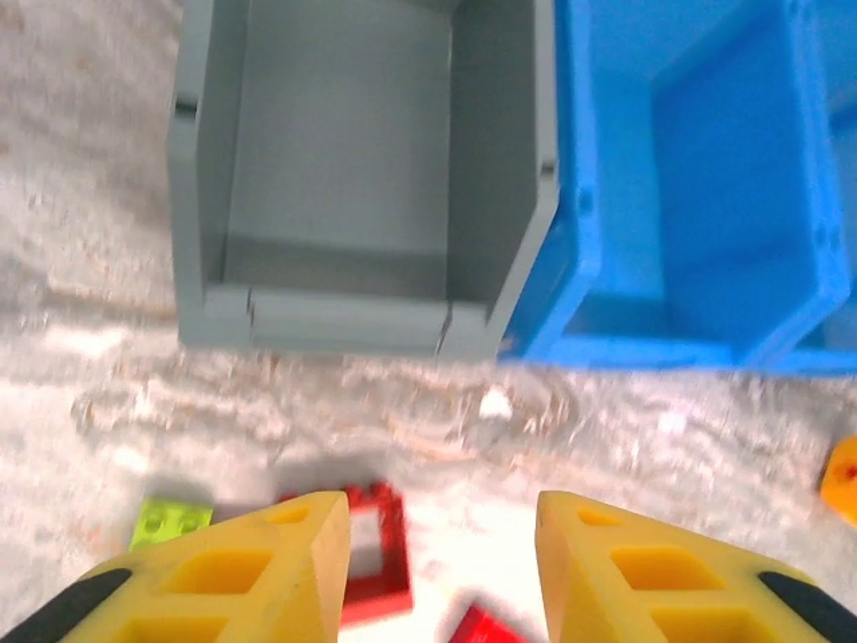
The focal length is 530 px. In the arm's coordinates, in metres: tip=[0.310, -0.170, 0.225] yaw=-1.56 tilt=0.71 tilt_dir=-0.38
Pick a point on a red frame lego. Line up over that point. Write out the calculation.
Red frame lego: pixel (382, 595)
Going straight down, the gripper lands at: (322, 460)
Gap right in the image ≈ 0.030 m
Gap up in the image ≈ -0.065 m
Image right, in the arm's axes = (cos(yaw), sin(yaw)) = (cos(-1.56), sin(-1.56)) = (0.011, -1.000)
Image up, in the arm's axes = (-sin(yaw), cos(yaw)) = (1.000, 0.011)
Move = gap right × image right + gap up × image up = 0.030 × (0.011, -1.000) + (-0.065) × (1.000, 0.011) = (-0.065, -0.031) m
New position = tip + move = (0.310, -0.170) + (-0.065, -0.031) = (0.245, -0.201) m
Distance to move = √((-0.065)² + (-0.031)²) = 0.072 m
Lined up before the move (within 0.02 m)? 0.072 ≥ 0.02, so no
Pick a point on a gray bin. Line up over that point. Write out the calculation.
Gray bin: pixel (364, 160)
Going straight down, the gripper lands at: (322, 460)
Gap right in the image ≈ 0.017 m
Gap up in the image ≈ 0.177 m
Image right, in the arm's axes = (cos(yaw), sin(yaw)) = (cos(-1.56), sin(-1.56)) = (0.011, -1.000)
Image up, in the arm's axes = (-sin(yaw), cos(yaw)) = (1.000, 0.011)
Move = gap right × image right + gap up × image up = 0.017 × (0.011, -1.000) + 0.177 × (1.000, 0.011) = (0.177, -0.015) m
New position = tip + move = (0.310, -0.170) + (0.177, -0.015) = (0.487, -0.185) m
Distance to move = √(0.177² + (-0.015)²) = 0.178 m
Lined up before the move (within 0.02 m)? 0.178 ≥ 0.02, so no
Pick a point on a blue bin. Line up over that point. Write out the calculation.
Blue bin: pixel (694, 253)
Going straight down, the gripper lands at: (322, 460)
Gap right in the image ≈ 0.233 m
Gap up in the image ≈ 0.131 m
Image right, in the arm's axes = (cos(yaw), sin(yaw)) = (cos(-1.56), sin(-1.56)) = (0.011, -1.000)
Image up, in the arm's axes = (-sin(yaw), cos(yaw)) = (1.000, 0.011)
Move = gap right × image right + gap up × image up = 0.233 × (0.011, -1.000) + 0.131 × (1.000, 0.011) = (0.134, -0.232) m
New position = tip + move = (0.310, -0.170) + (0.134, -0.232) = (0.444, -0.402) m
Distance to move = √(0.134² + (-0.232)²) = 0.268 m
Lined up before the move (within 0.02 m)? 0.268 ≥ 0.02, so no
